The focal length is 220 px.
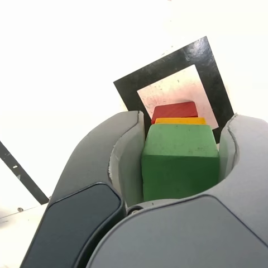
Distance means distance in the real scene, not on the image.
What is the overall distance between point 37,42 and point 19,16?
2.6 centimetres

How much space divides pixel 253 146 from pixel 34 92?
232mm

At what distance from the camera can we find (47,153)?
0.914ft

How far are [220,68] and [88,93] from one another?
135 millimetres

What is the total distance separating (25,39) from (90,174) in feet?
0.654

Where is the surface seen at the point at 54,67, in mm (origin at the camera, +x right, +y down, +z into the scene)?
(-81, -68, 227)

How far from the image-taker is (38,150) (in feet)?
0.915

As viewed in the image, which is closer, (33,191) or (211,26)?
(211,26)

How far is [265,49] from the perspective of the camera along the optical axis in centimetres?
18.5

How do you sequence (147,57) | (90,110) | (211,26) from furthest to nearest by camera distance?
1. (90,110)
2. (147,57)
3. (211,26)

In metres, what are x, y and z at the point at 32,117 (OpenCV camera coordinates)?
(-0.119, -0.019, 0.259)

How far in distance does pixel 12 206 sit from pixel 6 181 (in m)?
0.050

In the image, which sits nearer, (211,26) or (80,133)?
(211,26)

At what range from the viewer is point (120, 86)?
0.732ft

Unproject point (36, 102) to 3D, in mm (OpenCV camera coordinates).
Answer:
(-109, -35, 248)

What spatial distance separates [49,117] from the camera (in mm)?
255

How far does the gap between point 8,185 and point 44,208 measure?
2.38 inches

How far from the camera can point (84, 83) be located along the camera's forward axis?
0.228 meters

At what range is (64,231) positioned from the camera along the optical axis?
62 mm

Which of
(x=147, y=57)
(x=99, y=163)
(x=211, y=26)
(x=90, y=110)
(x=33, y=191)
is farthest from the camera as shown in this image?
(x=33, y=191)

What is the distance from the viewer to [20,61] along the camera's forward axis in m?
0.230

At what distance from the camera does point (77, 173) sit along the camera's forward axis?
0.262 feet

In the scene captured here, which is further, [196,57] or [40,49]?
[40,49]
